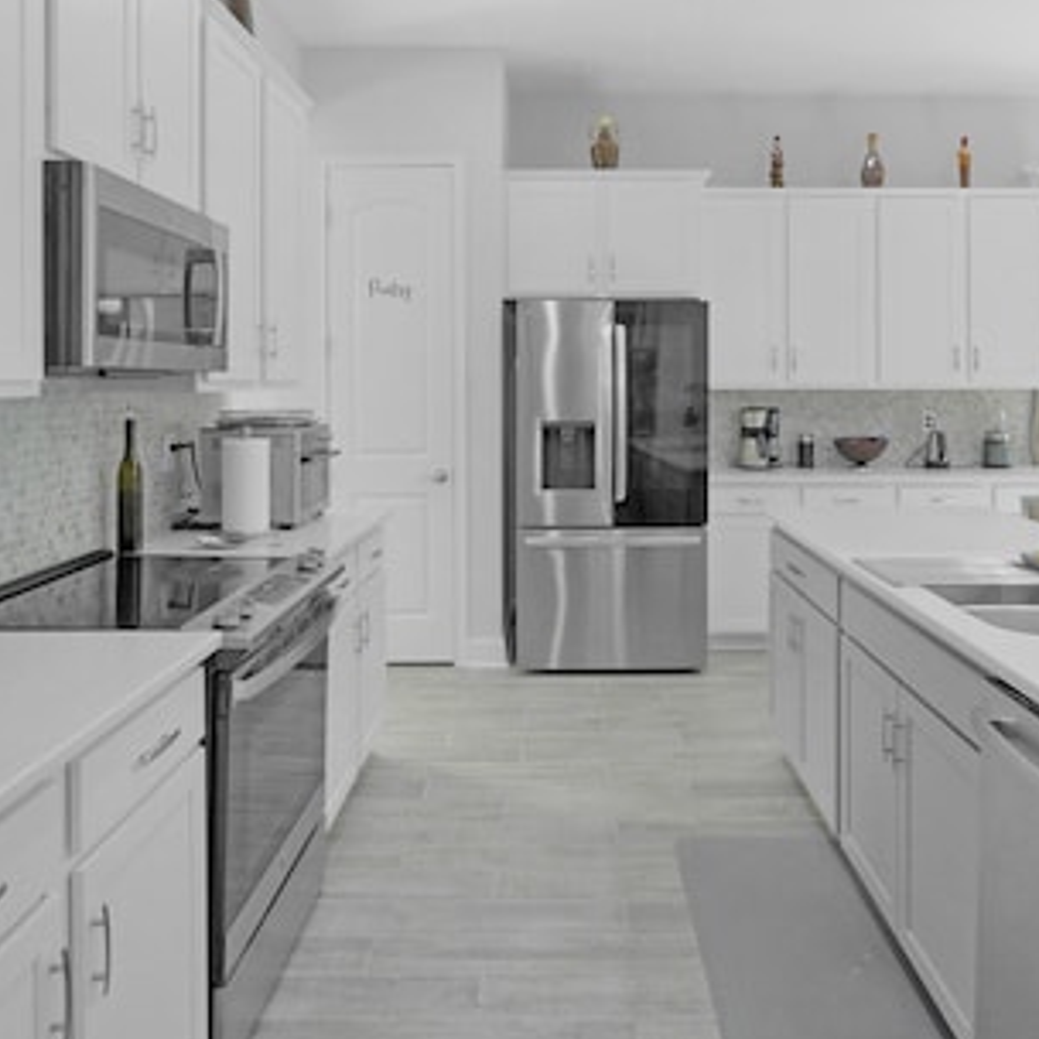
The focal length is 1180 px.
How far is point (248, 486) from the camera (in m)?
3.447
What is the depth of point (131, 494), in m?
3.227
